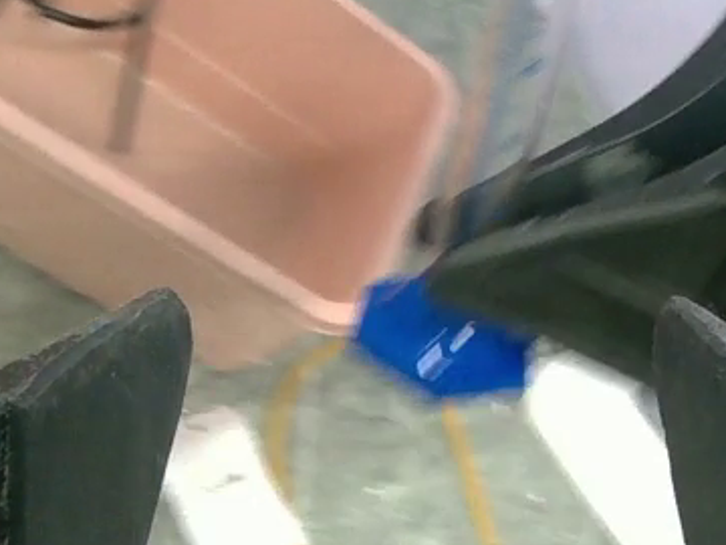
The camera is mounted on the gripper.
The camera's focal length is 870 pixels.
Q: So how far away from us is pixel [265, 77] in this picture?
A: 58.6 cm.
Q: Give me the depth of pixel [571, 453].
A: 64.4 cm.
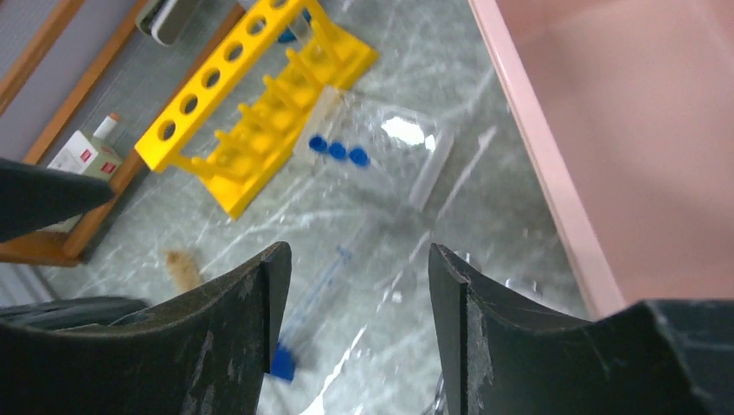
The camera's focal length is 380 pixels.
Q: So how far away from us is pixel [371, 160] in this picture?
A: 36.7 cm.
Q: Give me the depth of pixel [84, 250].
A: 47.0 cm.
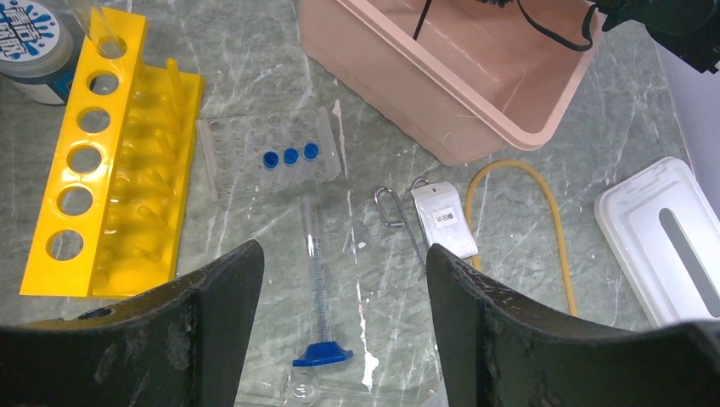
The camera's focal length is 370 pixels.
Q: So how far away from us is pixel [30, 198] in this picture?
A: 32.9 cm.
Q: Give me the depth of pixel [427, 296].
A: 41.8 cm.
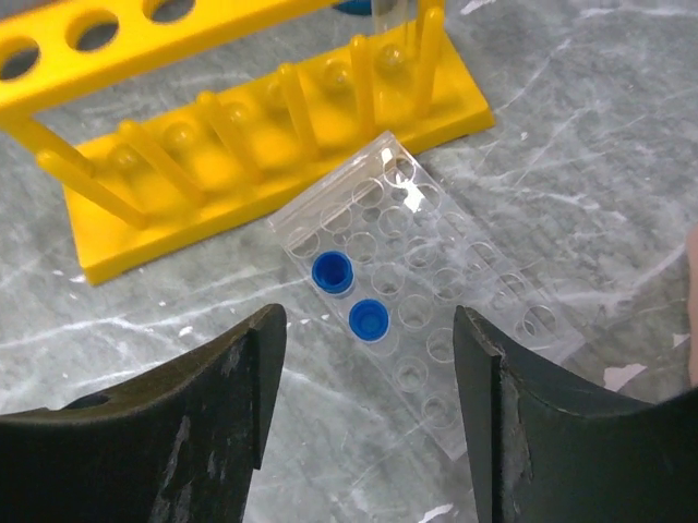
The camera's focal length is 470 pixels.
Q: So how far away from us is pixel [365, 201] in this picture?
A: 25.5 cm.
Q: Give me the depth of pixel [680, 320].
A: 22.1 cm.
